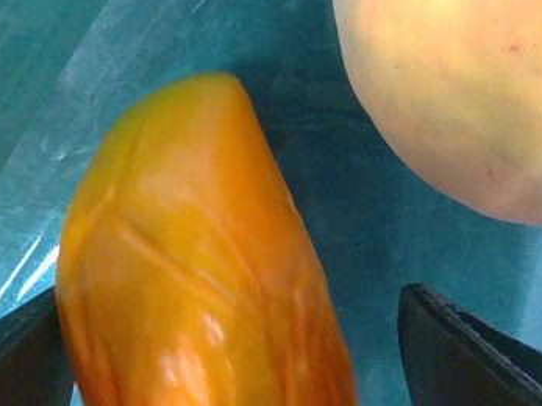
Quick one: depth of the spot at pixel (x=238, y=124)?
4.8 inches
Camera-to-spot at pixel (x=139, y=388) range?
4.4 inches
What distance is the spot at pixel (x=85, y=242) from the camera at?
4.6 inches
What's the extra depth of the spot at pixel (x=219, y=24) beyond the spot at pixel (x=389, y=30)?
2.3 inches
